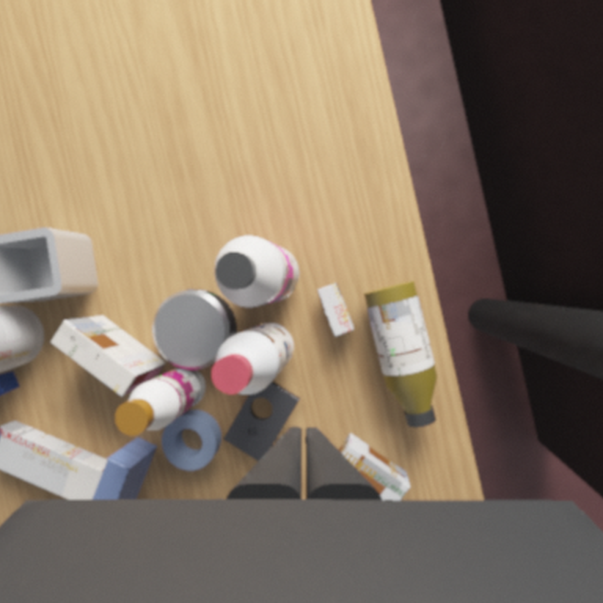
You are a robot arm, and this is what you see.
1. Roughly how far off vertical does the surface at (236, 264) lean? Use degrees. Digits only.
90
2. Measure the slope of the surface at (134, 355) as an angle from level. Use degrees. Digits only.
90
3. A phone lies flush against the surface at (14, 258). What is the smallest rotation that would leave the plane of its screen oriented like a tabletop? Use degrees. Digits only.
90
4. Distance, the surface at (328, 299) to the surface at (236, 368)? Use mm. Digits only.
138
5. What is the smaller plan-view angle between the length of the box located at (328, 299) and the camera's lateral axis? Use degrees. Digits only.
69
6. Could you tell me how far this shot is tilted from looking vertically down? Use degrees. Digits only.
8
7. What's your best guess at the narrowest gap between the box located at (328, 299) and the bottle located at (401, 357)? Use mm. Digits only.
19
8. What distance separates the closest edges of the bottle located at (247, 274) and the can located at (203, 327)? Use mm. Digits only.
27
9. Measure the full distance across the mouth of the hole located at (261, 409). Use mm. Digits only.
26
